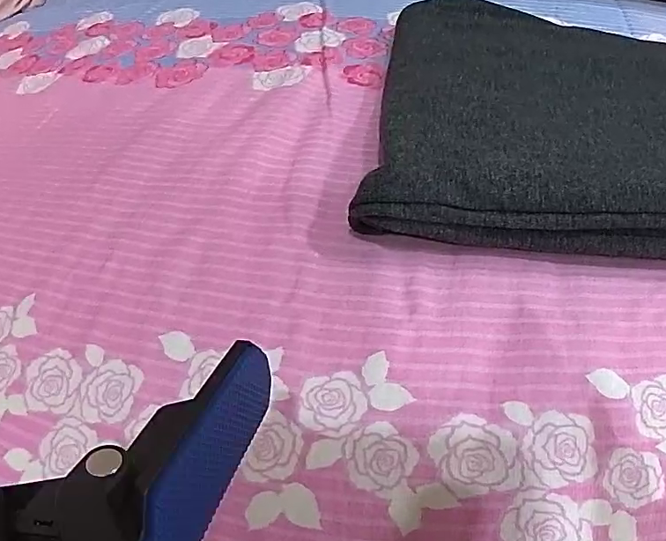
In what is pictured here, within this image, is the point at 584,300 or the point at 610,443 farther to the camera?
the point at 584,300

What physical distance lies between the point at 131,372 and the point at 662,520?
0.165m

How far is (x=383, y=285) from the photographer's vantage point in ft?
0.620

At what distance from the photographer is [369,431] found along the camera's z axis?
15.2 centimetres

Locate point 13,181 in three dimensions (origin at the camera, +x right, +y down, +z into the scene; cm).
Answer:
(-17.2, -3.8, 24.9)

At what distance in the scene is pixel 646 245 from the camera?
0.558ft

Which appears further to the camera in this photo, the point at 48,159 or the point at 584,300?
the point at 48,159

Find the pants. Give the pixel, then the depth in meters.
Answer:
(656, 153), 0.180 meters

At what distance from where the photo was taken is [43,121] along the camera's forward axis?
0.944 feet

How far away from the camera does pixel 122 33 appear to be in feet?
1.215

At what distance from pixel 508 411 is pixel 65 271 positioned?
0.172 meters

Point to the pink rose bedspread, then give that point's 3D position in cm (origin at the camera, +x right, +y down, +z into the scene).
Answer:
(120,225), at (-9.2, -1.6, 22.0)

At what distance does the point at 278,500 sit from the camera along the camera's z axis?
14.0cm

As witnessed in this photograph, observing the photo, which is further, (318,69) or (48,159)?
(318,69)

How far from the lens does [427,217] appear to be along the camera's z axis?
0.179 meters

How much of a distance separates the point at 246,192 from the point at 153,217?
4.2cm

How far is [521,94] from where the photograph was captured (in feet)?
0.745

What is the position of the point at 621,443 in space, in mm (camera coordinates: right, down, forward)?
(80, 53, 137)

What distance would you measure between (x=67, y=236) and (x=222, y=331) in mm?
93
